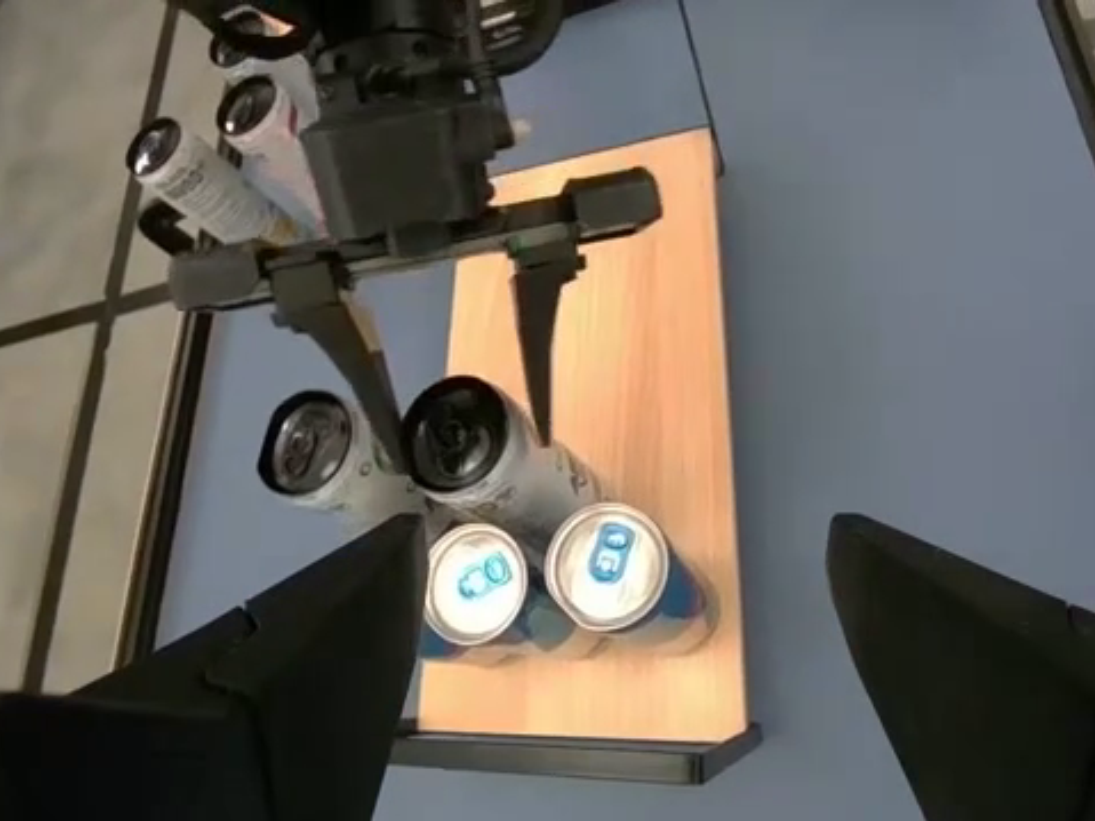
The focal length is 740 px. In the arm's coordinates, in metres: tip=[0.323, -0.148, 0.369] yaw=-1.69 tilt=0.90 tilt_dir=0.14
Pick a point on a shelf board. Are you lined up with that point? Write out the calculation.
Shelf board: pixel (648, 344)
Where the gripper would land, going straight down: (777, 751)
Error right in the picture ≈ -0.042 m
Error up in the picture ≈ 0.229 m
Picture right, in the arm's axes = (cos(yaw), sin(yaw)) = (cos(-1.69), sin(-1.69)) = (-0.119, -0.993)
Picture up, in the arm's axes = (-sin(yaw), cos(yaw)) = (0.993, -0.119)
Move = error right × picture right + error up × picture up = -0.042 × (-0.119, -0.993) + 0.229 × (0.993, -0.119) = (0.232, 0.014) m
Target = tip + move = (0.323, -0.148) + (0.232, 0.014) = (0.555, -0.134) m
Distance to move = √(0.232² + 0.014²) = 0.232 m
Lined up (within 0.02 m)? 0.232 ≥ 0.02, so no
